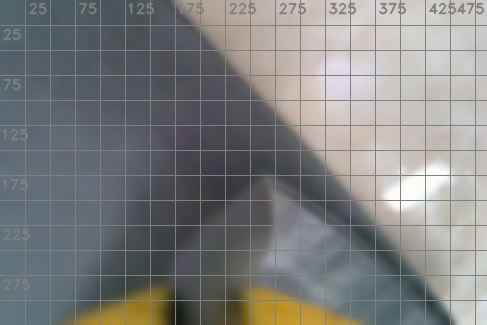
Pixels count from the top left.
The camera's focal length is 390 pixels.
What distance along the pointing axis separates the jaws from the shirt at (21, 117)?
2.1 inches.
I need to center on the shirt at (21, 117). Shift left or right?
Left.
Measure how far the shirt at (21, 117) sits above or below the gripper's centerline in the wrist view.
Up by 1.2 inches.
